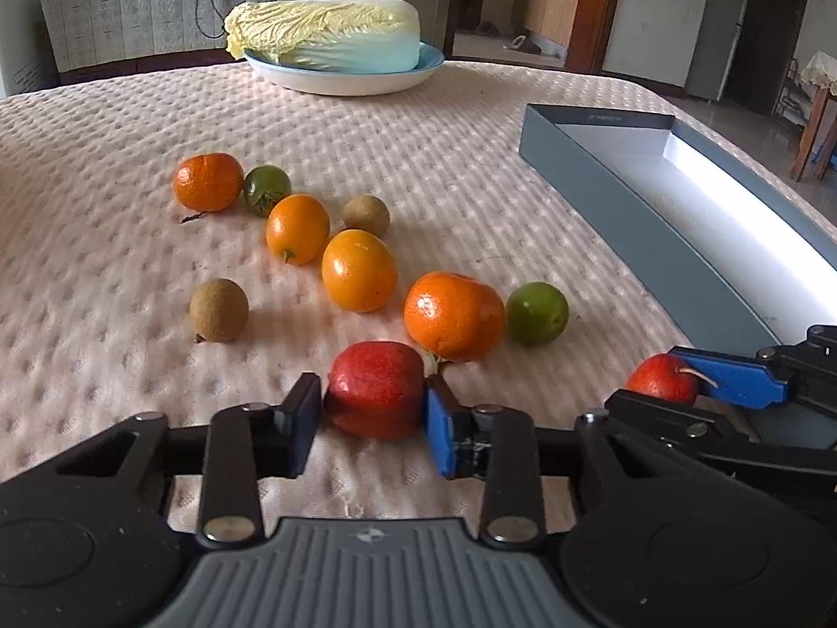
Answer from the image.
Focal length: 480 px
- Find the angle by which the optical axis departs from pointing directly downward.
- 46 degrees
